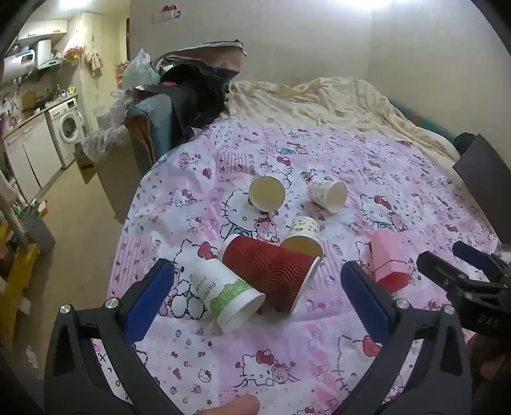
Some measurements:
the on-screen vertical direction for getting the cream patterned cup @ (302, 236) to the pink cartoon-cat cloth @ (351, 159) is up
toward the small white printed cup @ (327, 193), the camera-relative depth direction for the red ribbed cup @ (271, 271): farther
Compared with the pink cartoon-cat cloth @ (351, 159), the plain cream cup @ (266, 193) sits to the left in the photo.
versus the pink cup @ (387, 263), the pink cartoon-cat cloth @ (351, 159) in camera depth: farther
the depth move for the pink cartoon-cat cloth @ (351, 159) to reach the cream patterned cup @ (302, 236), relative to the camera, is closer
